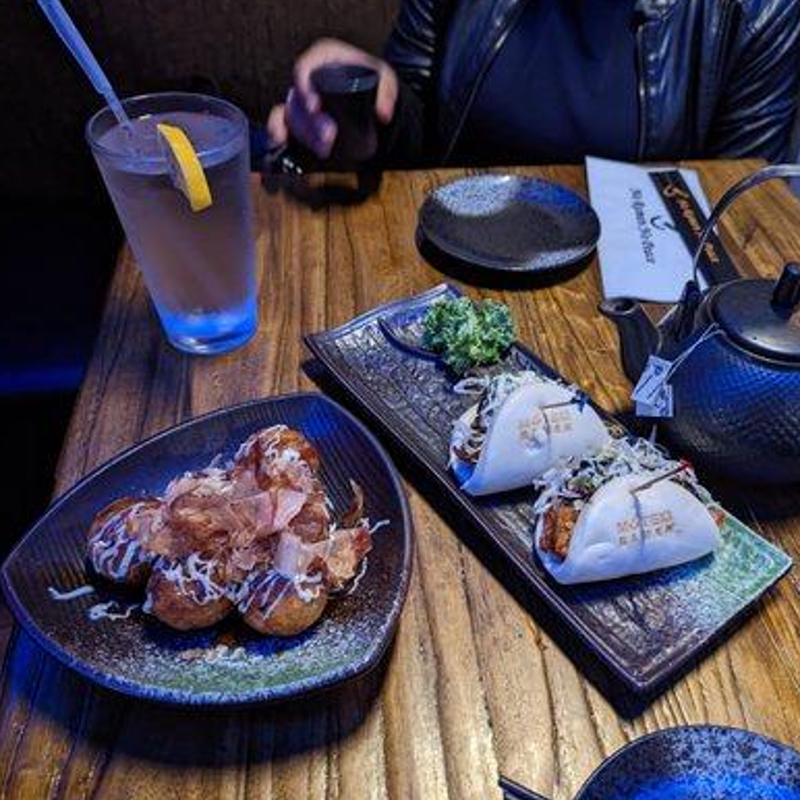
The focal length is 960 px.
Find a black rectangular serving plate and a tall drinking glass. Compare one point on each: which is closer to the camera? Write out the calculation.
Black rectangular serving plate: pixel (506, 521), depth ≈ 51.0 cm
Tall drinking glass: pixel (179, 233), depth ≈ 56.6 cm
Comparison: 51.0 < 56.6
Closer: black rectangular serving plate
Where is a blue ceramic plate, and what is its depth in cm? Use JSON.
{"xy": [224, 643], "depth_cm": 44.6}
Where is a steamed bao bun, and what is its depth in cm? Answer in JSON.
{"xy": [633, 531], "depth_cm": 47.5}
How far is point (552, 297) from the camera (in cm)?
68.7
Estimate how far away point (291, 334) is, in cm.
63.0
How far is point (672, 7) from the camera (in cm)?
85.8
